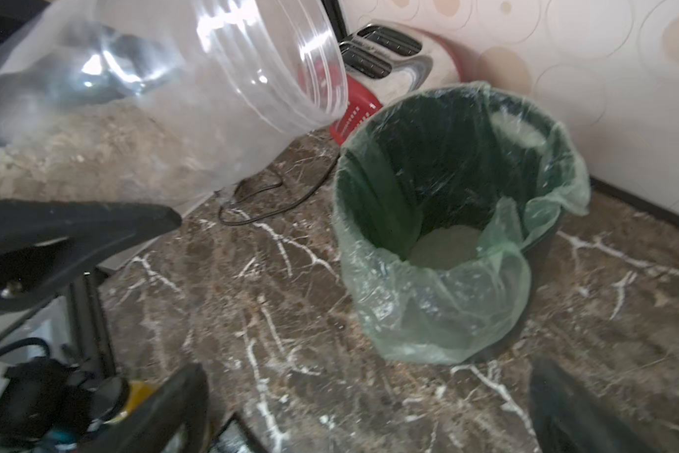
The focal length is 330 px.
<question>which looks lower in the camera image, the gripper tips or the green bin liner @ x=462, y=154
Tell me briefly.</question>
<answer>In the camera image, the gripper tips appear lower than the green bin liner @ x=462, y=154.</answer>
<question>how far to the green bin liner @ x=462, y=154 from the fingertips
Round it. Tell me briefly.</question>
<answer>About 0.33 m.</answer>
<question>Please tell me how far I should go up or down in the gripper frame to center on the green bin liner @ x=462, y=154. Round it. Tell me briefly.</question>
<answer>Shift 0.05 m down.</answer>
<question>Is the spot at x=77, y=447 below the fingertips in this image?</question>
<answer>Yes.</answer>
